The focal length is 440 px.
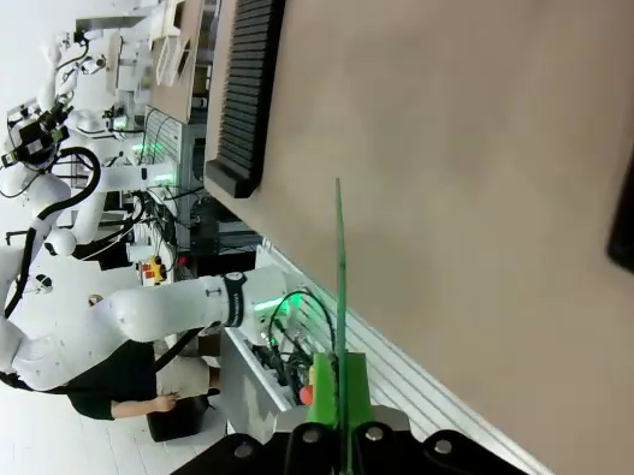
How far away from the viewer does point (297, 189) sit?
0.648m

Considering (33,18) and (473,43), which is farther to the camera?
(33,18)

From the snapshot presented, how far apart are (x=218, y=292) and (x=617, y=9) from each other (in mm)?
869

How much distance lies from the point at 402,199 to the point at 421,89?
0.392 ft

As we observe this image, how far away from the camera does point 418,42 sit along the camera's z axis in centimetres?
41.8

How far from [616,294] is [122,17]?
2165mm

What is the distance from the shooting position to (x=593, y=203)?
0.907 ft

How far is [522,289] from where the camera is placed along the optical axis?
0.337 m

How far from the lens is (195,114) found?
1.883 m

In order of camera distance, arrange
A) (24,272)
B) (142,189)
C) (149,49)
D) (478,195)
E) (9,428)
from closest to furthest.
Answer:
(478,195) < (24,272) < (142,189) < (149,49) < (9,428)

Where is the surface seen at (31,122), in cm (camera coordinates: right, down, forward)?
(-59.4, -24.7, 74.4)

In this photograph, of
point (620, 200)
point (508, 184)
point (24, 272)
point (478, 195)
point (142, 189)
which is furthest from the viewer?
point (142, 189)

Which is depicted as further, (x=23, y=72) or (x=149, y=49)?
(x=23, y=72)

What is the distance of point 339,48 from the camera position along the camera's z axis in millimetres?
536

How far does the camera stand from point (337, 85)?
545mm

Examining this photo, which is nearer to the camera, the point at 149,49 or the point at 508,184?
the point at 508,184

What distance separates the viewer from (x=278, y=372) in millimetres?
1048

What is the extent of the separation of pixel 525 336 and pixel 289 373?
2.399 feet

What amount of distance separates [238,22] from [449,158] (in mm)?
568

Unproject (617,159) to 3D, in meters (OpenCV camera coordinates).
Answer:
(0.216, -0.059, 0.256)

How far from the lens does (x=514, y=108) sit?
332 millimetres

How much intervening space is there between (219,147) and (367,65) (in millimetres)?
457

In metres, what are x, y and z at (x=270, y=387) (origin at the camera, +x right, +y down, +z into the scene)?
(-0.117, 0.370, 1.019)
